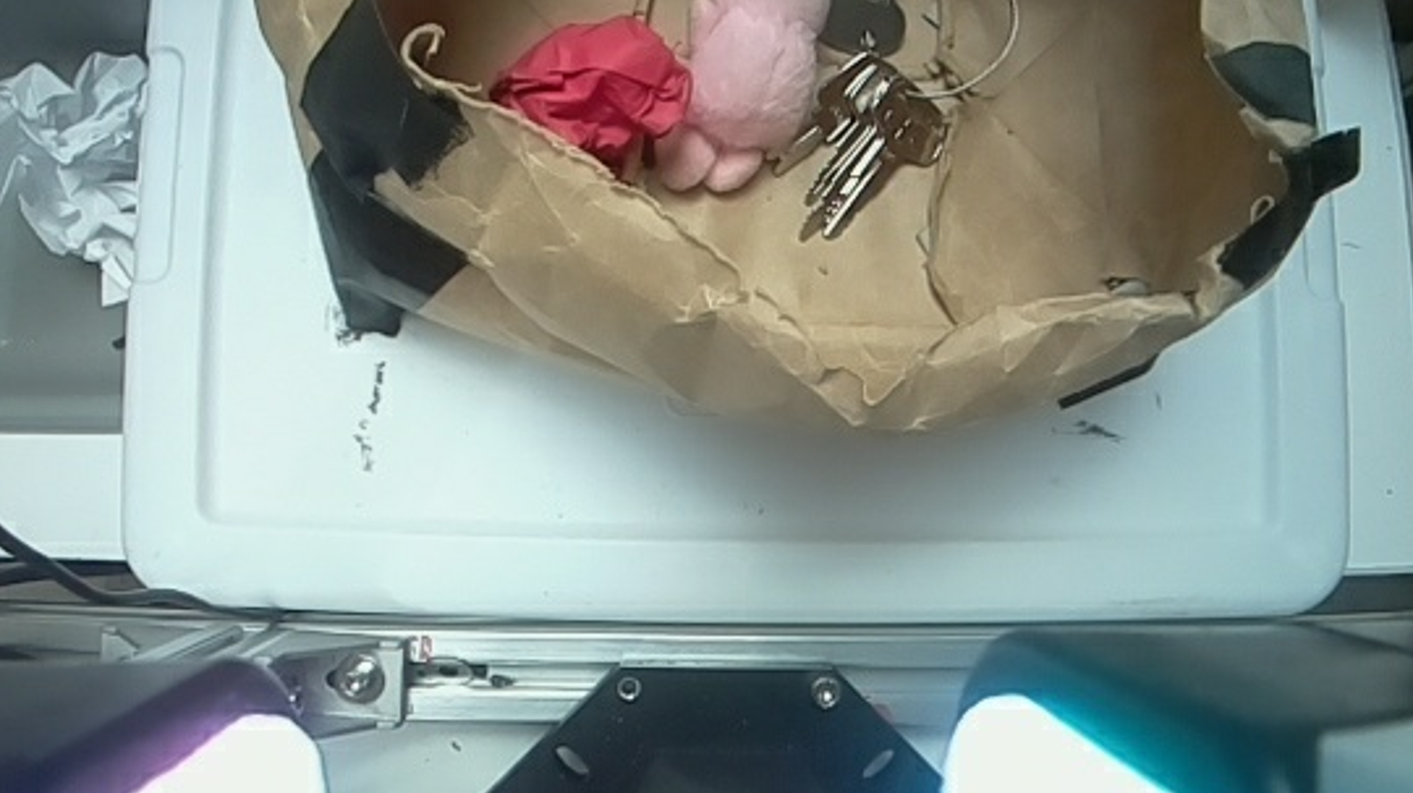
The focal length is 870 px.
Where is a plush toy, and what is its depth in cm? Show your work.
Location: (757, 22)
Opposite edges: (691, 6), (816, 33)
Size in the image = √((816 − 691)² + (33 − 6)²) = 128 px
Real size ≈ 3.9 cm
Distance from the camera = focal length × real size ÷ size in the image = 870 × 3.9 ÷ 128 = 26.5 cm
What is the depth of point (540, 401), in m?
0.29
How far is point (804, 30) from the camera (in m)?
0.26
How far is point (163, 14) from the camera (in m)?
0.30
